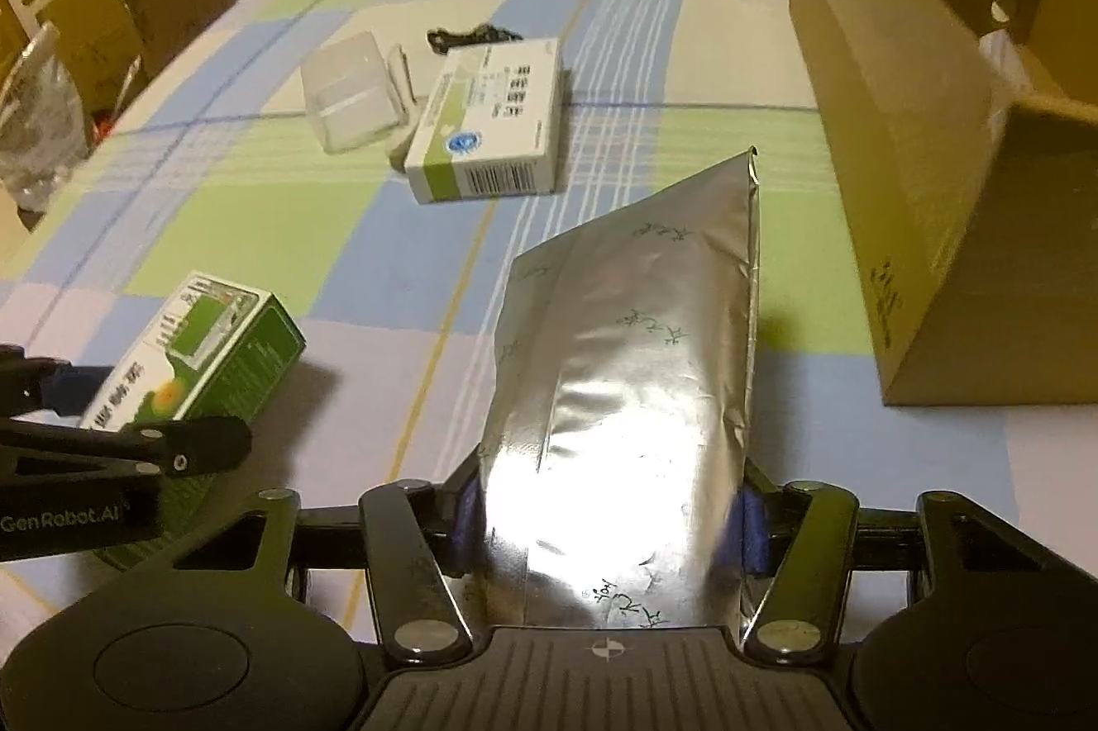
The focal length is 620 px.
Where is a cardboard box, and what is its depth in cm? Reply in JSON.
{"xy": [1061, 239], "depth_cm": 13.6}
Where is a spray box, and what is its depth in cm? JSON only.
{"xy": [486, 139], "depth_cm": 29.1}
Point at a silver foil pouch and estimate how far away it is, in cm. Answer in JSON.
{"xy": [624, 339], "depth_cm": 12.5}
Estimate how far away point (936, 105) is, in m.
0.155
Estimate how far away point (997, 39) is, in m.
0.275
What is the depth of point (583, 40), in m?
0.399
